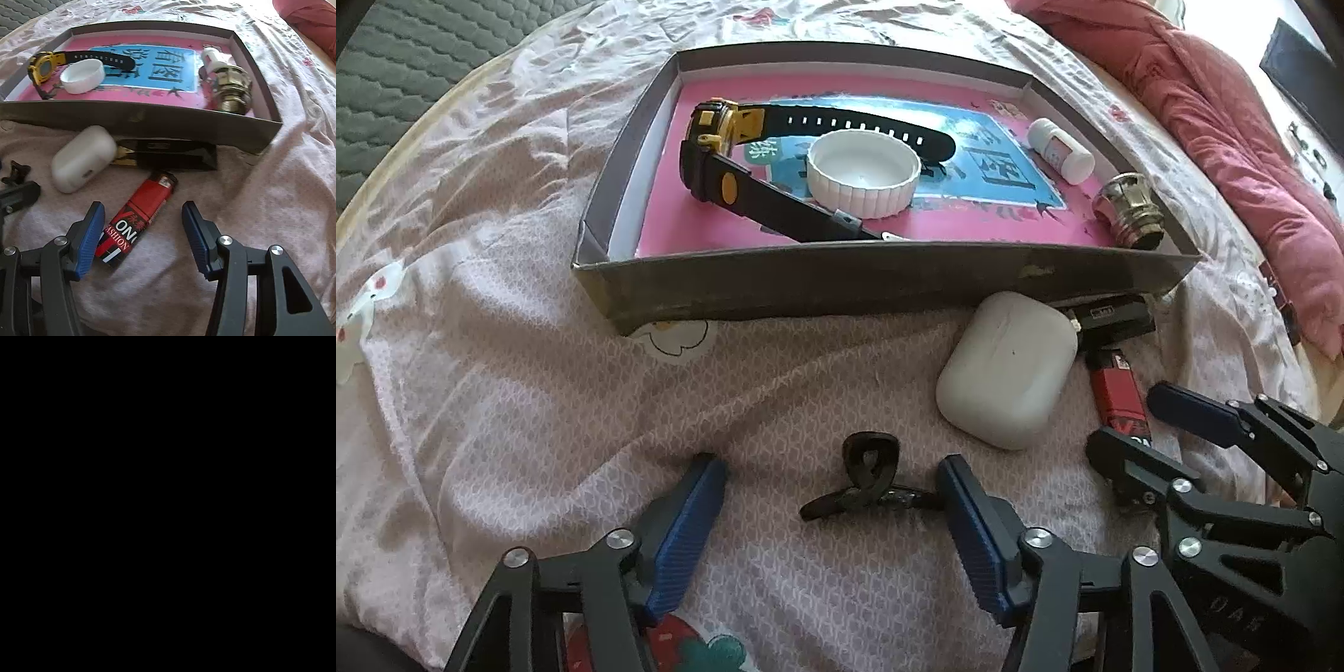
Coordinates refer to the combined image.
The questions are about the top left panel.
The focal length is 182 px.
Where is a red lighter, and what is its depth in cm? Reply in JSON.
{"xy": [141, 215], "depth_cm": 11.3}
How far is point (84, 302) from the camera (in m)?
0.09
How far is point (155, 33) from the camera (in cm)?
25.5
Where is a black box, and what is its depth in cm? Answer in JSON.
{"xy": [170, 154], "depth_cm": 13.0}
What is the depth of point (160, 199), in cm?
12.1
